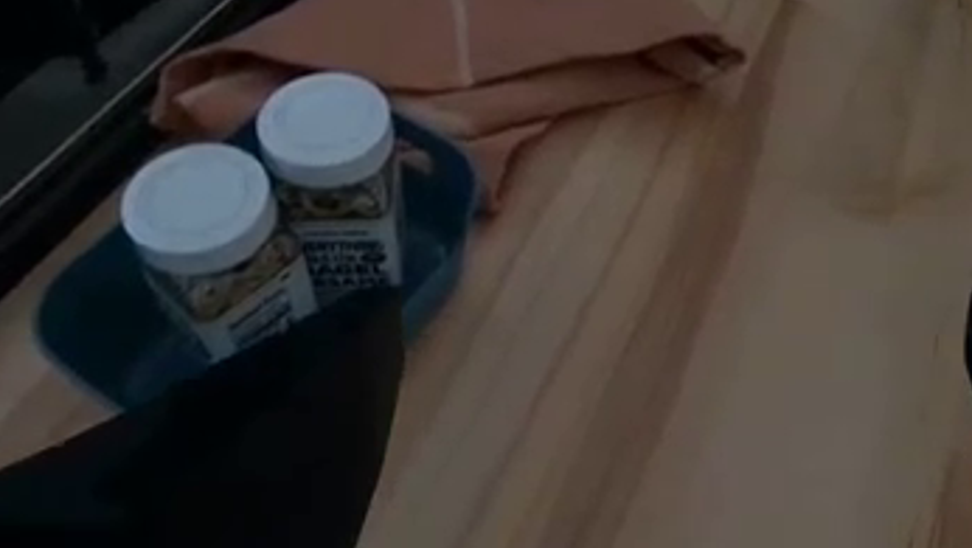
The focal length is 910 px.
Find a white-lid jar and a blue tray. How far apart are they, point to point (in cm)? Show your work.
White-lid jar: pixel (220, 251), depth ≈ 28.1 cm
Blue tray: pixel (113, 344), depth ≈ 34.6 cm
Offset in the image plane ≈ 8.1 cm
Depth offset = 34.6 − 28.1 = 6.5 cm
Distance = √(offset in the image plane² + depth offset²) = √(8.1² + 6.5²) = 10.4 cm
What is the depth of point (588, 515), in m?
0.34
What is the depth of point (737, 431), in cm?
36.9
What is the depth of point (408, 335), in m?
0.38
